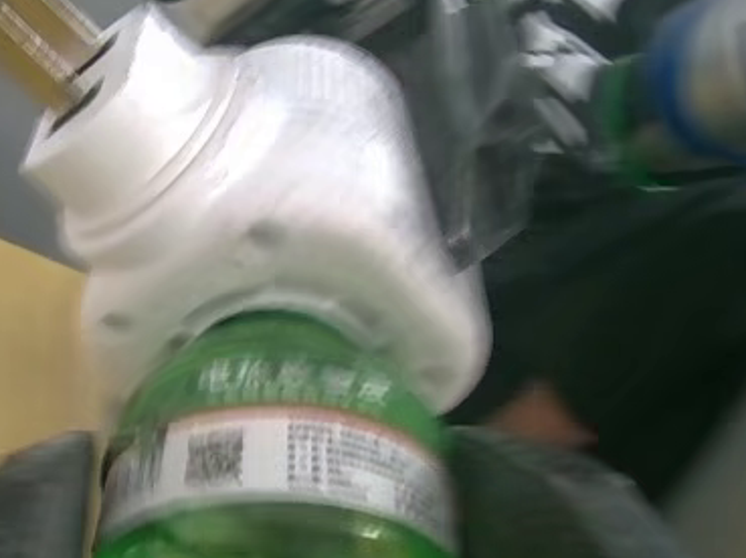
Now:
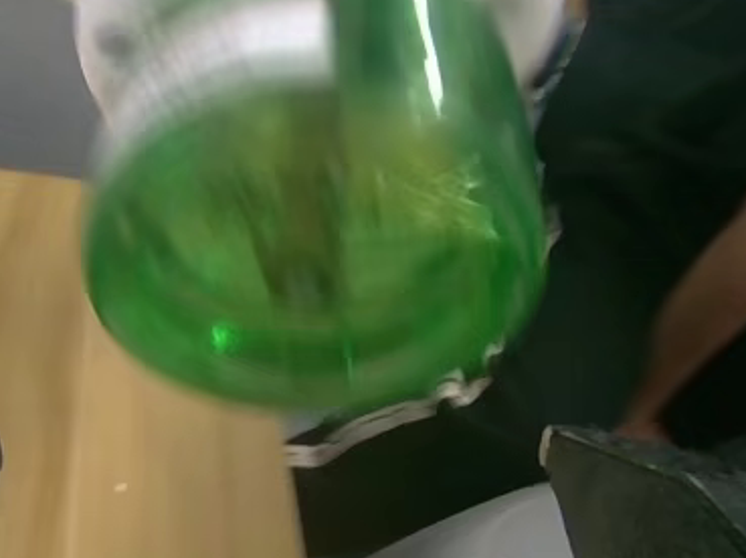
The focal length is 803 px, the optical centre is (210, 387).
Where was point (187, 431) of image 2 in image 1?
hidden
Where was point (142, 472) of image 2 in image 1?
out of view
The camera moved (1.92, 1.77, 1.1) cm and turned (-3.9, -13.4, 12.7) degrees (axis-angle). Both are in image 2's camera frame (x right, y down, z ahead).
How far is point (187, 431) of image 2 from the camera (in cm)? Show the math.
In image 1: hidden, so can't triangulate
Depth: about 37.1 cm
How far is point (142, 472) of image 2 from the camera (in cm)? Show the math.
In image 1: out of view, so can't triangulate
Depth: about 34.8 cm
